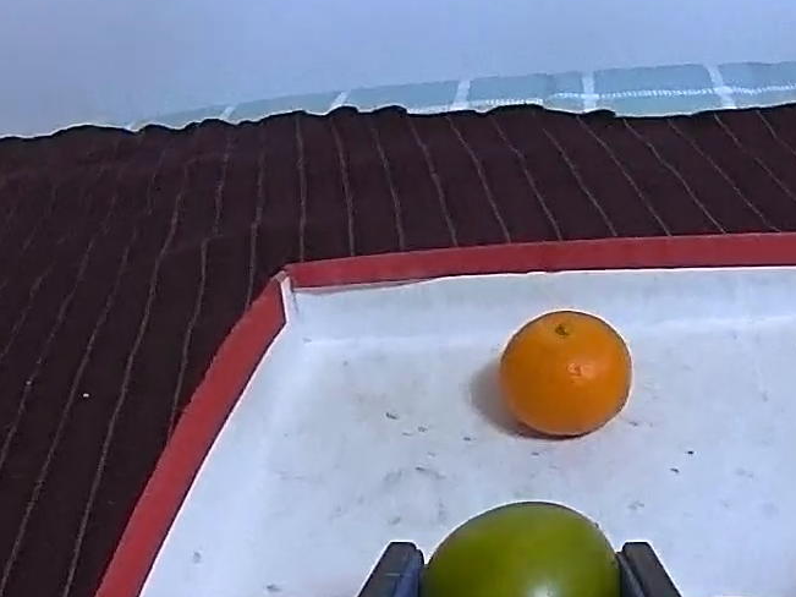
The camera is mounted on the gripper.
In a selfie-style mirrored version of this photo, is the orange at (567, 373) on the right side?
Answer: no
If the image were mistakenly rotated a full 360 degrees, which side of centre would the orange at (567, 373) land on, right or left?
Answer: right
